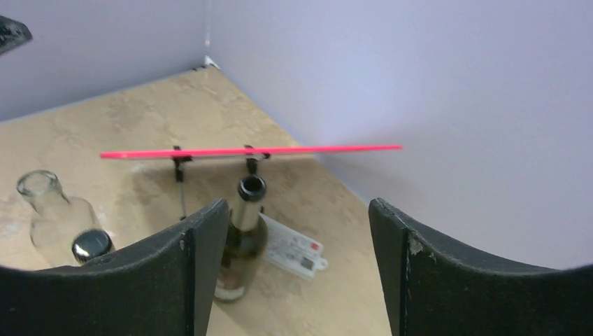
The bottle located at (64,217) lies to the gripper's left.
Ignoring sideways offset, the bottle located at (64,217) is ahead of the fingertips along the tool axis by 7.7 centimetres.
